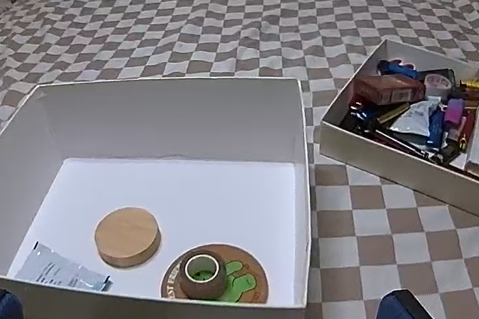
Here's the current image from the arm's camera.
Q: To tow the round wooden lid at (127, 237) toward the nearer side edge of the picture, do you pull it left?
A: Yes
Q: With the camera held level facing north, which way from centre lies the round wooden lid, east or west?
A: West
